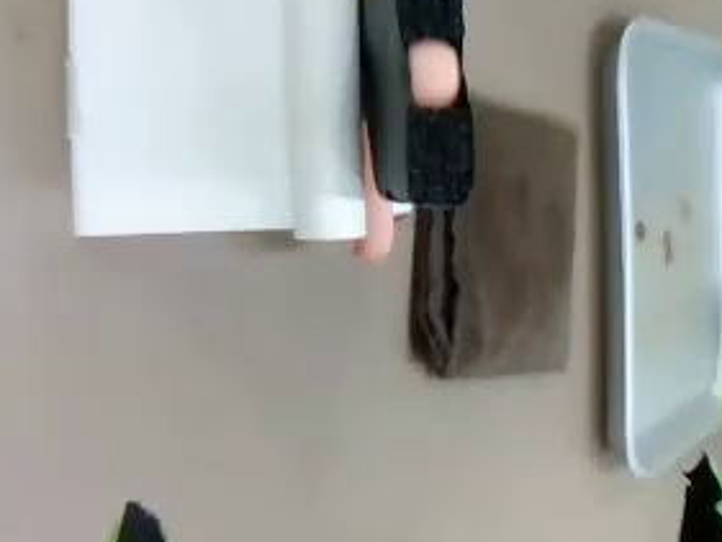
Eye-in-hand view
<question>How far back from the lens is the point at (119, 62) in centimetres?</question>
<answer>33.5</answer>
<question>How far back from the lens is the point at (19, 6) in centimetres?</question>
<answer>31.9</answer>
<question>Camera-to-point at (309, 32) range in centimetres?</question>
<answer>31.4</answer>
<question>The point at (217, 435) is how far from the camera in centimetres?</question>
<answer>40.2</answer>
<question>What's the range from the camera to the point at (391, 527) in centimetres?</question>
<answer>49.9</answer>
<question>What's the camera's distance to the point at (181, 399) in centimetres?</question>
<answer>38.7</answer>
